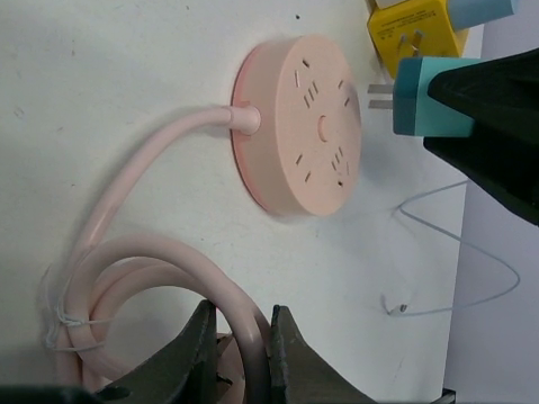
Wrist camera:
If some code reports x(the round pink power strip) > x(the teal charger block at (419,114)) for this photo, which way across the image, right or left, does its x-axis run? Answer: Left
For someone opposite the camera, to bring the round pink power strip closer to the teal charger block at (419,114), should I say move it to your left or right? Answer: Left
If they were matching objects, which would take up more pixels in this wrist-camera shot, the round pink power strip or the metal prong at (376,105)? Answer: The round pink power strip
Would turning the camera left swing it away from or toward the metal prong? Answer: Away from
